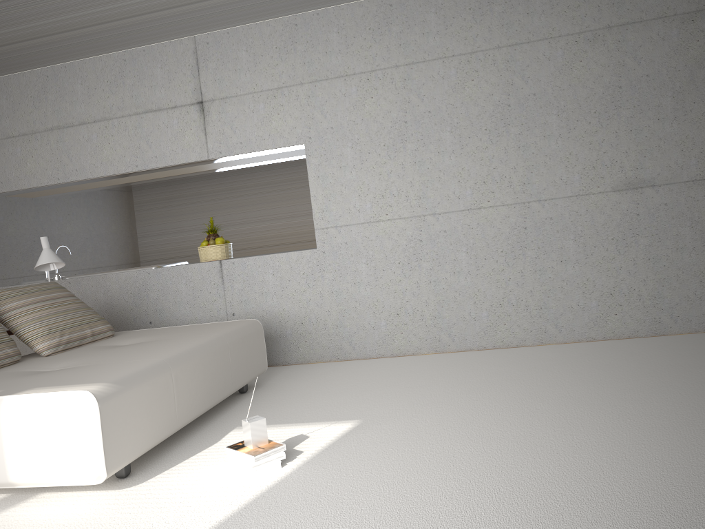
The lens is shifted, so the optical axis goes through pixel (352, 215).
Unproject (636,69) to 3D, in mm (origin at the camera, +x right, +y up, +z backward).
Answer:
(2278, 1169, -4881)

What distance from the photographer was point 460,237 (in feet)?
17.0

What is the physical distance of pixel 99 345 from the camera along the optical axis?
4.49 metres

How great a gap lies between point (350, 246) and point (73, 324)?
7.51ft

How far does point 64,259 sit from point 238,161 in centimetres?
404

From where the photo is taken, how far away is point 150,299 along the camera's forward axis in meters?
5.82

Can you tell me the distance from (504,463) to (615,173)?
3.01 metres

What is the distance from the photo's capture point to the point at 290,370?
5.24 meters

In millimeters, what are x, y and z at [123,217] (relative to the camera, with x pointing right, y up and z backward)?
(-3796, -25, -10091)

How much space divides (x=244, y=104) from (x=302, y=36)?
31.9 inches

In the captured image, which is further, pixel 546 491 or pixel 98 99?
pixel 98 99

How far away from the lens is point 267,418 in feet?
12.7

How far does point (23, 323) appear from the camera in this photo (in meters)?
4.26

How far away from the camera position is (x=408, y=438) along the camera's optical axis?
318 centimetres

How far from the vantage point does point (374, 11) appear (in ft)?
17.6

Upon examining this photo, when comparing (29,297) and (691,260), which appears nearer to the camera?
(29,297)

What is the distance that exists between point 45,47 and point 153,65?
0.95 m

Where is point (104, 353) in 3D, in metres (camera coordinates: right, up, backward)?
(-1.63, -0.91, -4.00)

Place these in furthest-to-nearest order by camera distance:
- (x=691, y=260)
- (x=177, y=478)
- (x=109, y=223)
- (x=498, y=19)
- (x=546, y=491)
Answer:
(x=109, y=223)
(x=498, y=19)
(x=691, y=260)
(x=177, y=478)
(x=546, y=491)

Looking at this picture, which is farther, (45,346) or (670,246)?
(670,246)

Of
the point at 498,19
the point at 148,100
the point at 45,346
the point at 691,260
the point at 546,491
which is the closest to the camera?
the point at 546,491

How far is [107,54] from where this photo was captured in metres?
5.94

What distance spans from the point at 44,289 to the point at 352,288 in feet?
8.11
